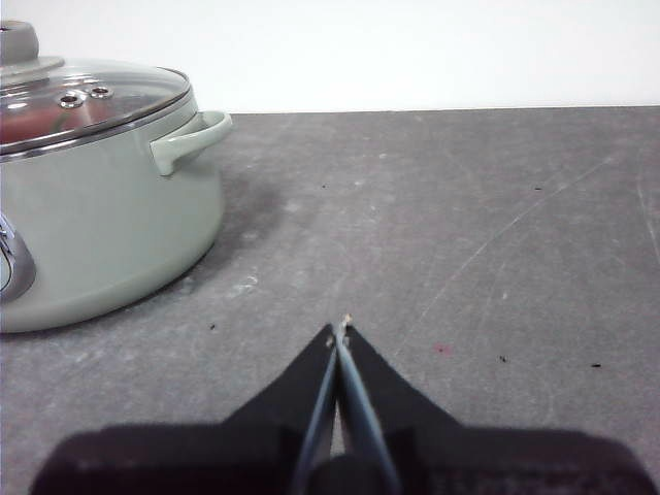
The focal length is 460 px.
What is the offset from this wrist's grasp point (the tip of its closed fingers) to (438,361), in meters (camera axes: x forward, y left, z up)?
(0.156, -0.063, -0.046)

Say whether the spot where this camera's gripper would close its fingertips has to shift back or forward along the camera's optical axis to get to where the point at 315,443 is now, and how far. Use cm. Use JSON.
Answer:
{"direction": "back", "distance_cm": 4.5}

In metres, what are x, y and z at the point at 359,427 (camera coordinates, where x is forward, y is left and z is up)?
(0.097, -0.004, -0.038)

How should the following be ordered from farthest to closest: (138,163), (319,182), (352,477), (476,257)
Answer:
(319,182), (476,257), (138,163), (352,477)

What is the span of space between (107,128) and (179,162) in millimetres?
52

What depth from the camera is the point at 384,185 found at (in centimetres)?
51.6

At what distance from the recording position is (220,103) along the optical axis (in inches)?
31.74

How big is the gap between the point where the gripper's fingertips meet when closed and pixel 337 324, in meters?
0.192

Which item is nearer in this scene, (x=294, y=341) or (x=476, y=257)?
(x=294, y=341)

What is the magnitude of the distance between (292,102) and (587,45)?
1.475 ft

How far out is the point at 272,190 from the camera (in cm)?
52.6

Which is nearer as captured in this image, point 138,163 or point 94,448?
point 94,448

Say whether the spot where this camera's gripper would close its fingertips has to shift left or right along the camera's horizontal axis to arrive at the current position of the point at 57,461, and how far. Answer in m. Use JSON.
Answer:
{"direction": "left", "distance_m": 0.031}

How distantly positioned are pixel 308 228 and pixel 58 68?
0.773 ft

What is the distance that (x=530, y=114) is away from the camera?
0.683 m

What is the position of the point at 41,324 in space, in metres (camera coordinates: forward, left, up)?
(0.316, 0.200, -0.053)

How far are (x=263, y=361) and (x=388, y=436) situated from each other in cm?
23.7

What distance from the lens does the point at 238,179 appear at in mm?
559

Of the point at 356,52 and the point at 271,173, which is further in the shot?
the point at 356,52

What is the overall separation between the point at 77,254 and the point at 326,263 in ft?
0.597

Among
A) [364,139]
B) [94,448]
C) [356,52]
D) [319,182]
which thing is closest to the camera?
[94,448]

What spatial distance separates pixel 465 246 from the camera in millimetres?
398

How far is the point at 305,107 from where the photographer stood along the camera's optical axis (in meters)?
0.786

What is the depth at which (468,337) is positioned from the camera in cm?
30.4

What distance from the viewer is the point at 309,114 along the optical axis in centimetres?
77.0

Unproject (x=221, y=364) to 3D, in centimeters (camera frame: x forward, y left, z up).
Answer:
(29.9, 7.5, -7.6)

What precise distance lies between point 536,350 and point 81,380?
0.286 m
